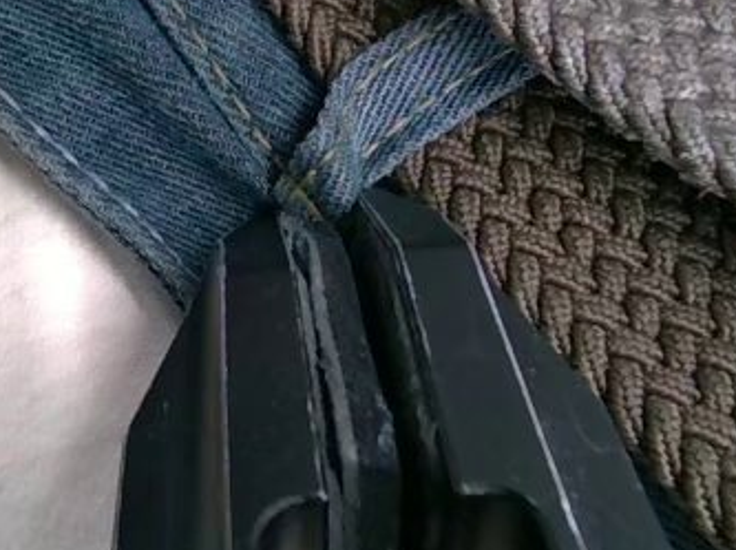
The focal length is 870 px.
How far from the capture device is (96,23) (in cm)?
8.8

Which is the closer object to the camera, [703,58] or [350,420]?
[350,420]

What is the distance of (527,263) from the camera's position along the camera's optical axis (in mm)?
91

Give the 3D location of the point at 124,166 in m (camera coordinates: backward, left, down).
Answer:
(-0.089, 0.026, -0.011)

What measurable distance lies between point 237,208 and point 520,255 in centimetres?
2.9

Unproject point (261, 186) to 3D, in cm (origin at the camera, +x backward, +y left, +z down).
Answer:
(-9.2, 1.1, -0.9)

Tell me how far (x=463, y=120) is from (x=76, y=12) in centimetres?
4.2

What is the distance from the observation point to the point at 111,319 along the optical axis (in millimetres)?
96

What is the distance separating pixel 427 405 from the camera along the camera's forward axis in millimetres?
64

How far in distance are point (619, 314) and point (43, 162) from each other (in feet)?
0.20

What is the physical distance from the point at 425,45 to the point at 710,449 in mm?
47

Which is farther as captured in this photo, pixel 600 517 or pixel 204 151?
pixel 204 151

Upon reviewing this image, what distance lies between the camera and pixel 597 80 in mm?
83

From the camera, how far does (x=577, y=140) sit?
0.307 feet

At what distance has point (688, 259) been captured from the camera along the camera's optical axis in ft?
0.29

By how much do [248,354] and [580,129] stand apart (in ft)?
0.15

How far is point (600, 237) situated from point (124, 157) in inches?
1.93

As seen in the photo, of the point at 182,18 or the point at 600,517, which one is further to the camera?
the point at 182,18

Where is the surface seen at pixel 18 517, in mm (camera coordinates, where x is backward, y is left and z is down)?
(-88, 36, 25)

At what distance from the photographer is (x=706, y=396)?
0.281ft

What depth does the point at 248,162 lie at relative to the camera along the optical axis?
0.300 ft
